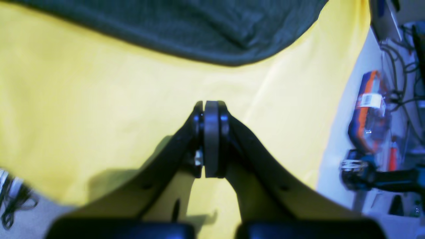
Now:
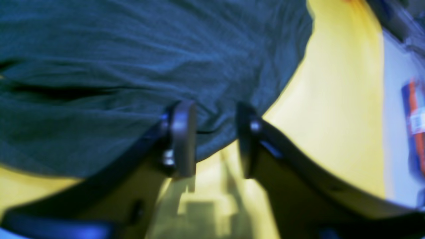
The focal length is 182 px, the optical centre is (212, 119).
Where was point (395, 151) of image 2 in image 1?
[344, 112]
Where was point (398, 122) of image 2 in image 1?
[353, 95]
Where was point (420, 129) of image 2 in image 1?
[367, 104]
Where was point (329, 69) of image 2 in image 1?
[329, 38]
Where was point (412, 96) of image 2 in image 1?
[371, 82]
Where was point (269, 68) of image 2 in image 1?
[293, 17]
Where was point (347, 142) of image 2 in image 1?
[321, 94]
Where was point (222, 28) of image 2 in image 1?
out of view
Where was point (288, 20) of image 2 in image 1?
out of view
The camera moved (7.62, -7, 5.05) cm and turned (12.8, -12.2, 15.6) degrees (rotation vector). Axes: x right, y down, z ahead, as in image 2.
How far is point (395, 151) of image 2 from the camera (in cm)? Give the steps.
Match in image 1: (344, 112)
Lens distortion: small
With the camera's turn undone = (344, 112) rotated by (-12.8, 12.2, -15.6) degrees = (411, 107)
Disparity in y = 107 − 151 = -44 px
Pixels from centre = 107 − 119 = -12 px
Depth = (focal length × move down − pixels from centre × move ahead) ÷ disparity = (182 × (-7) − (-12) × 5.05) ÷ (-44) = (-1274 − (-60.6)) ÷ (-44) = -1213.4 ÷ (-44) = 27.6 cm
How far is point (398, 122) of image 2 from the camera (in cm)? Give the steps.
Match in image 1: (353, 95)
Lens distortion: small
With the camera's turn undone = (353, 95) rotated by (-12.8, 12.2, -15.6) degrees = (412, 85)
Disparity in y = 85 − 122 = -37 px
Pixels from centre = 85 − 119 = -34 px
Depth = (focal length × move down − pixels from centre × move ahead) ÷ disparity = (182 × (-7) − (-34) × 5.05) ÷ (-37) = (-1274 − (-171.7)) ÷ (-37) = -1102.3 ÷ (-37) = 29.8 cm
